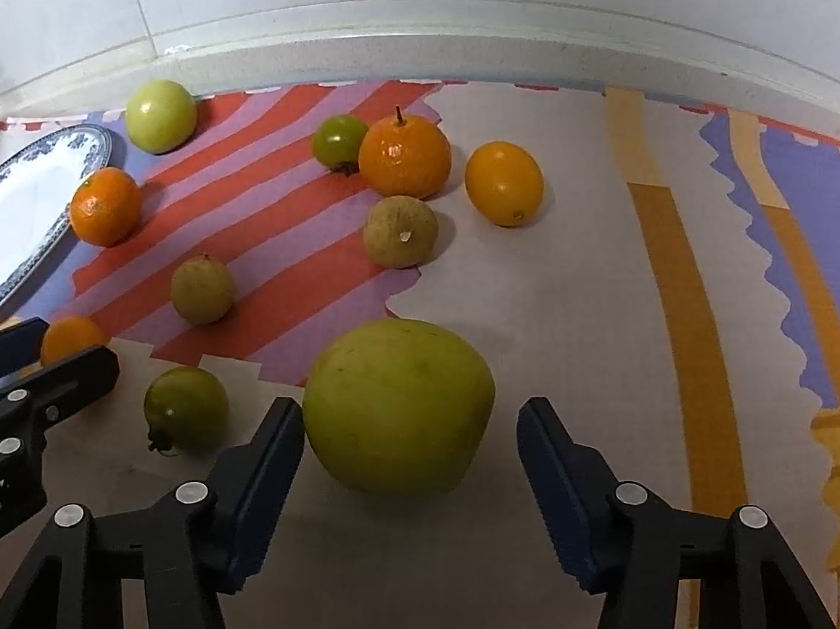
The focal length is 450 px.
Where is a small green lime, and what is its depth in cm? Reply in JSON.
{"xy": [184, 403], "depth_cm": 12.0}
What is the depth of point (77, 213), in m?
0.178
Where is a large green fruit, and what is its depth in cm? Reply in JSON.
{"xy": [397, 400], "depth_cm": 9.4}
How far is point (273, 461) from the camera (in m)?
0.088
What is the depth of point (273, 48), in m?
0.242
